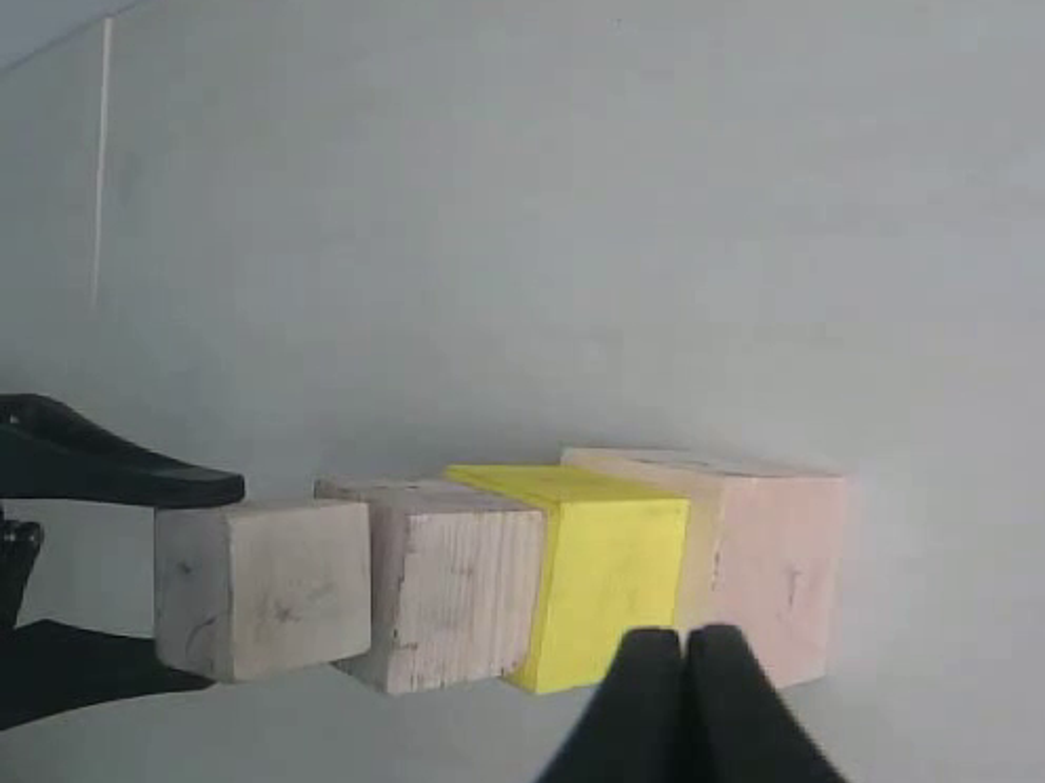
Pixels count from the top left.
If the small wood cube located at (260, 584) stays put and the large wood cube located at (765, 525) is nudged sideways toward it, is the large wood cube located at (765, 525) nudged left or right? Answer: left
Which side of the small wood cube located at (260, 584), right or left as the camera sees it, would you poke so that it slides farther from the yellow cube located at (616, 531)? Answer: right
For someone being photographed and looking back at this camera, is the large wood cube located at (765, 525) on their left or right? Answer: left
